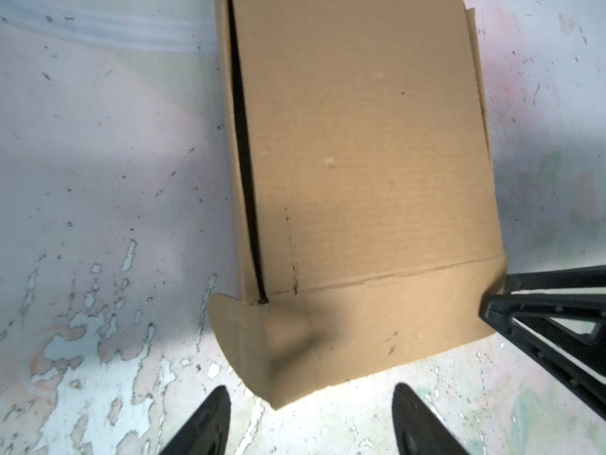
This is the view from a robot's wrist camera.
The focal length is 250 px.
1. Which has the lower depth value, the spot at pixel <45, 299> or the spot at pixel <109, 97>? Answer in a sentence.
Of the spot at pixel <45, 299> and the spot at pixel <109, 97>, the one in front from the camera's view is the spot at pixel <45, 299>.
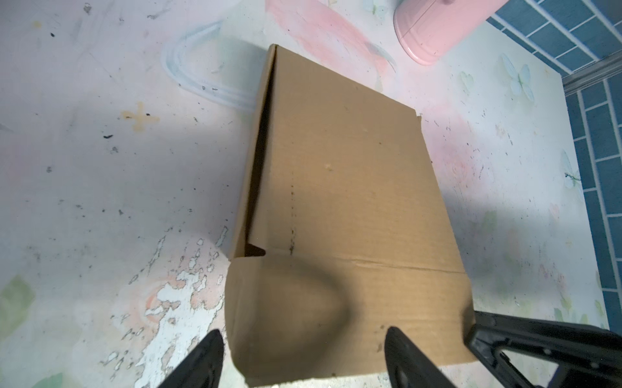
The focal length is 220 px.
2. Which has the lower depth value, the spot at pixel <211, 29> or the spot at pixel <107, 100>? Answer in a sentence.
Of the spot at pixel <211, 29> and the spot at pixel <107, 100>, the one in front from the camera's view is the spot at pixel <107, 100>.
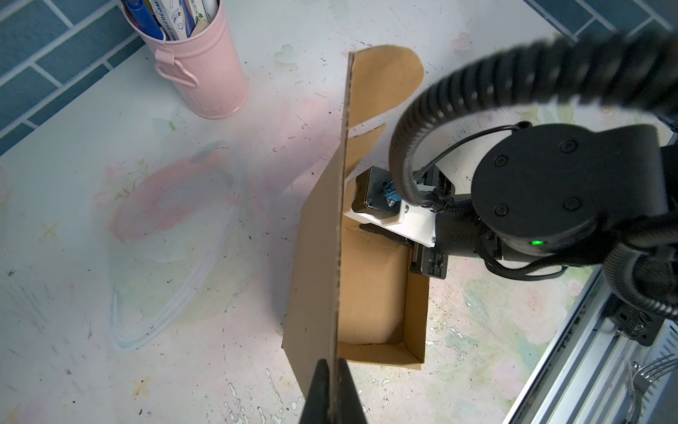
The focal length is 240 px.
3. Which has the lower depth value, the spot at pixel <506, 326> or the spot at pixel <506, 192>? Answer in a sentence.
Of the spot at pixel <506, 326> and the spot at pixel <506, 192>, the one in front from the camera's view is the spot at pixel <506, 192>.
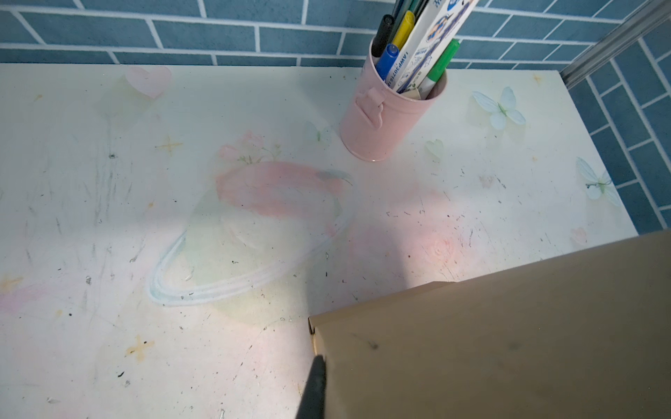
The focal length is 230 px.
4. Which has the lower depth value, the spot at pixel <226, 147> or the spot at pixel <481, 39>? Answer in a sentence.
Of the spot at pixel <226, 147> and the spot at pixel <481, 39>, the one in front from the camera's view is the spot at pixel <226, 147>.
